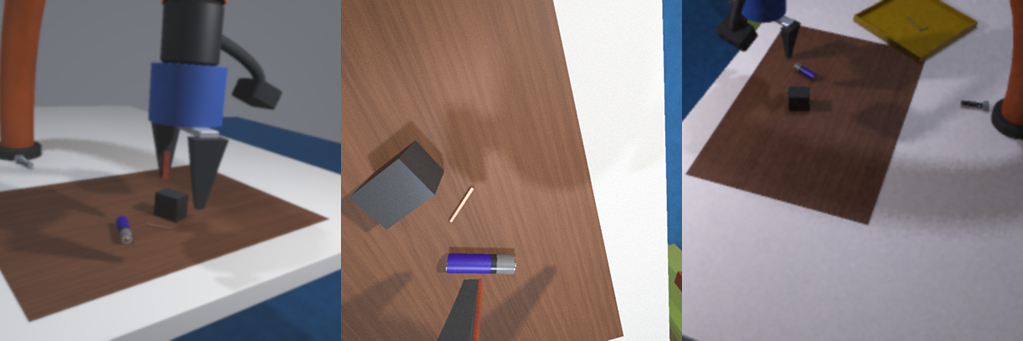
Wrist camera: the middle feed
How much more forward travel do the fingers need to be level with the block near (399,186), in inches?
Projected onto the approach axis, the distance from the fingertips to the block near (399,186) comes to 1.4 inches.

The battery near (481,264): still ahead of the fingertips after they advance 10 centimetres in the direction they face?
no

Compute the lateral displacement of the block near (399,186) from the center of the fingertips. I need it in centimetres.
Seen from the wrist camera, the block near (399,186) is offset from the fingertips by 9.1 centimetres left.

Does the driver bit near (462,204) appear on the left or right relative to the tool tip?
The driver bit near (462,204) is positioned to the gripper's left.

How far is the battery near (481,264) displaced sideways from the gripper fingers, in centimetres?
Measured left/right from the fingertips, the battery near (481,264) sits 5.3 centimetres left.

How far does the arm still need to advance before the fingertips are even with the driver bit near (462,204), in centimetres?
Along the gripper's pointing direction, the driver bit near (462,204) lies ahead of the fingertips by 6.7 centimetres.

